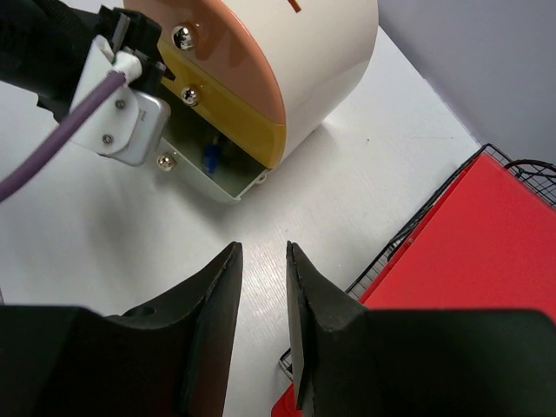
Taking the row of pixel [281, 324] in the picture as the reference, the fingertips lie above it.
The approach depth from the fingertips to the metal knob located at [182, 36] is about 223 mm.
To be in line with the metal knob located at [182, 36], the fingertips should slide 78 mm to the left.
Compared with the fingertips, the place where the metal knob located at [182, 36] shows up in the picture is higher.
